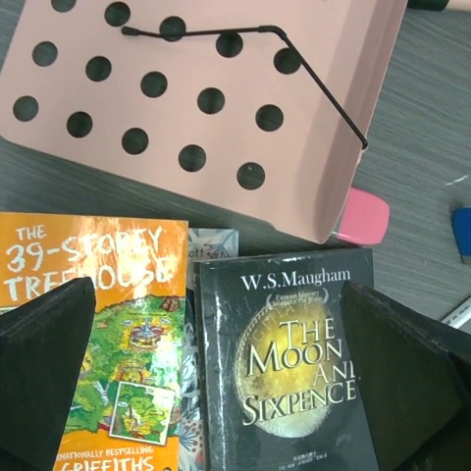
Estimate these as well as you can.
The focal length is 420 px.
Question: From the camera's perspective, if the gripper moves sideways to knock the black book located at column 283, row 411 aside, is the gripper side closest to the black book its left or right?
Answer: right

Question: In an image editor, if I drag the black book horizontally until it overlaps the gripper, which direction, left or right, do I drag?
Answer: left

